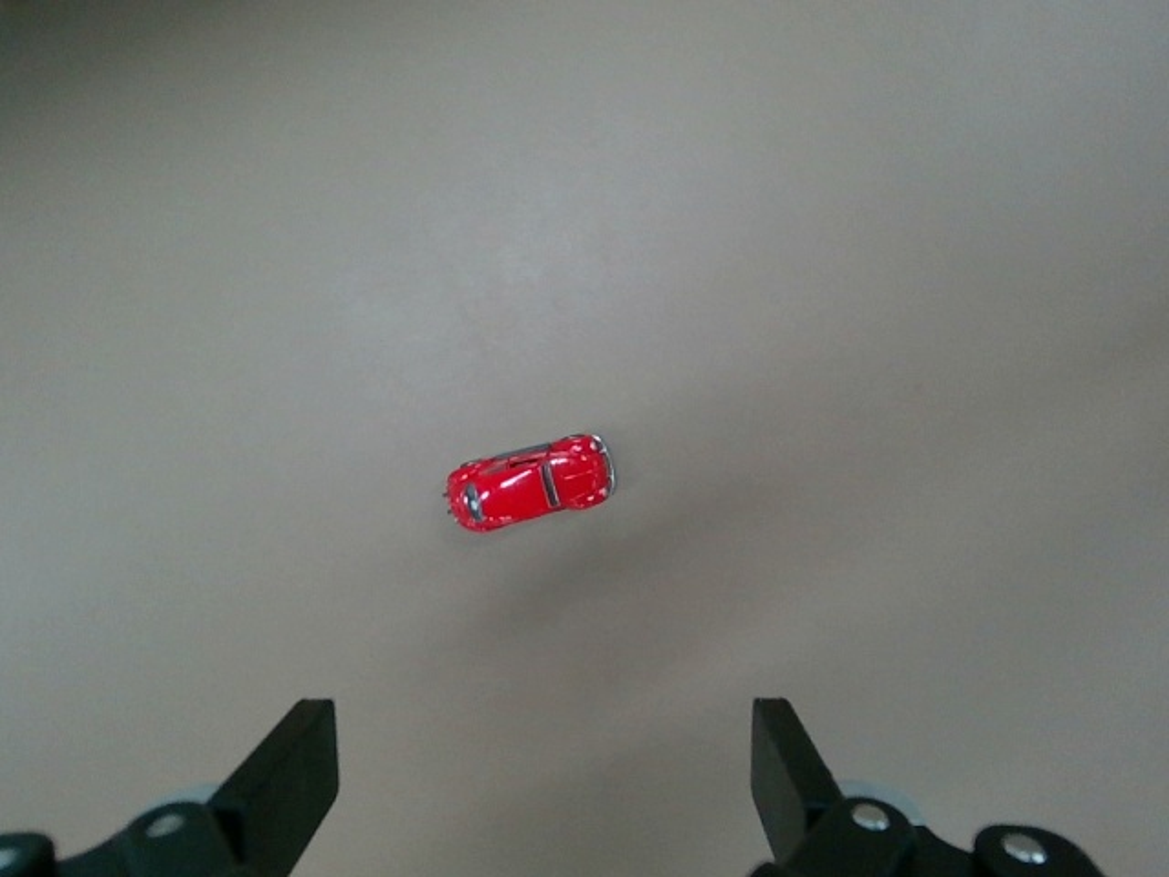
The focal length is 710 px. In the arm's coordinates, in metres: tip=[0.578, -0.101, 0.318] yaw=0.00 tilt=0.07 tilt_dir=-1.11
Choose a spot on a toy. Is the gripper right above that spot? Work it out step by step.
Toy: pixel (528, 485)
Where the gripper would land: (560, 476)
Gap right in the image ≈ -0.020 m
Gap up in the image ≈ -0.004 m
Image right, in the arm's axes = (cos(yaw), sin(yaw)) = (cos(0.00), sin(0.00)) = (1.000, 0.000)
Image up, in the arm's axes = (-sin(yaw), cos(yaw)) = (0.000, 1.000)
Move = gap right * image right + gap up * image up = -0.020 * (1.000, 0.000) + (-0.004) * (0.000, 1.000) = (-0.020, -0.004) m
Target = tip + move = (0.578, -0.101) + (-0.020, -0.004) = (0.558, -0.105) m
Distance to move = sqrt((-0.020)^2 + (-0.004)^2) = 0.02040 m
Lined up (within 0.02 m)? 0.02040 >= 0.02, so no
